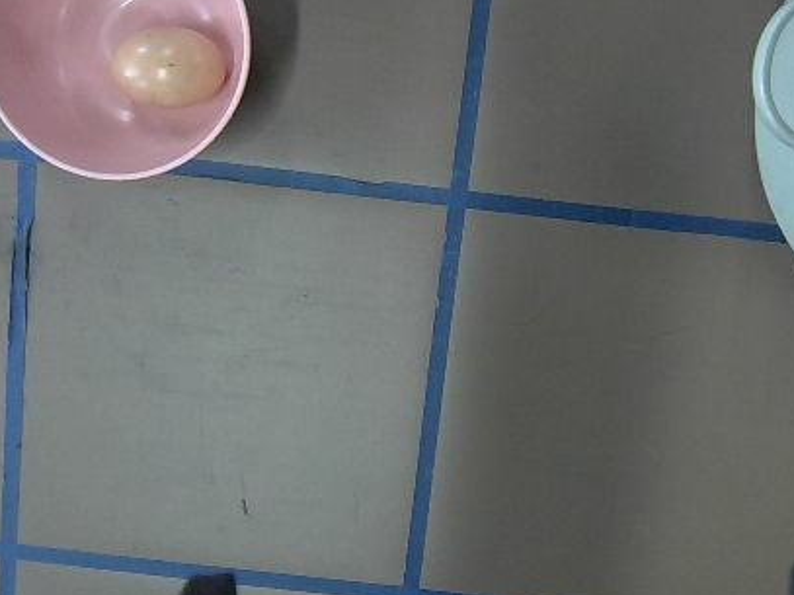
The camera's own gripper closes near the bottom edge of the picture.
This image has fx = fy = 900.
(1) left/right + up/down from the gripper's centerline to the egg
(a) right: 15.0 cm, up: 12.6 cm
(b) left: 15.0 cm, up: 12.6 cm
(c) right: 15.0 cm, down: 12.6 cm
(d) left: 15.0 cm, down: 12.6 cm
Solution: b
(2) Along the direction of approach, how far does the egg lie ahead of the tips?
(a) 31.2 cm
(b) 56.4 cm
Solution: a
